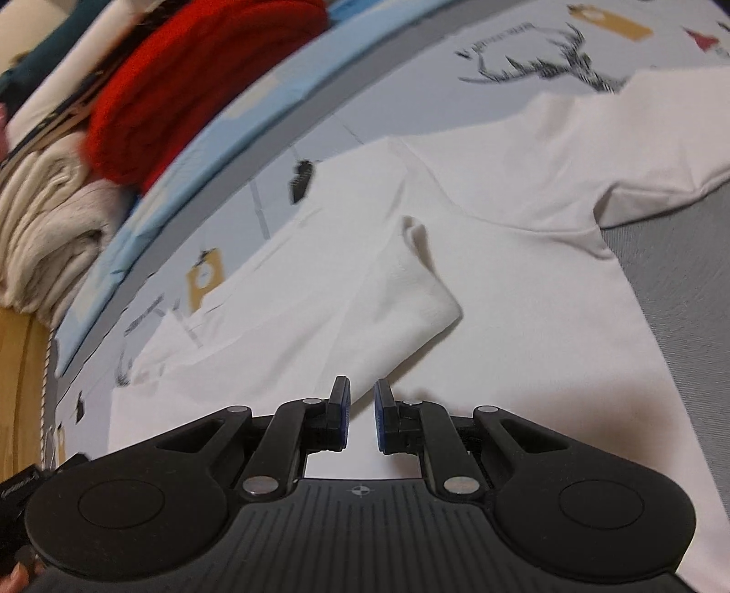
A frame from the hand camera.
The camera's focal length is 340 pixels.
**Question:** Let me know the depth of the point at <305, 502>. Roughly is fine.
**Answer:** 0.05 m.

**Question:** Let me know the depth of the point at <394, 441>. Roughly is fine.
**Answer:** 0.09 m.

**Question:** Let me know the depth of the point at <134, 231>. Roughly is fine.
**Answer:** 0.55 m.

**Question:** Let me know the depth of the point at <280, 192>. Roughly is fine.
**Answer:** 0.37 m.

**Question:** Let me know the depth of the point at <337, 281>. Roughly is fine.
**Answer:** 0.28 m.

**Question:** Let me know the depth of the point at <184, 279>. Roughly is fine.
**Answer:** 0.41 m.

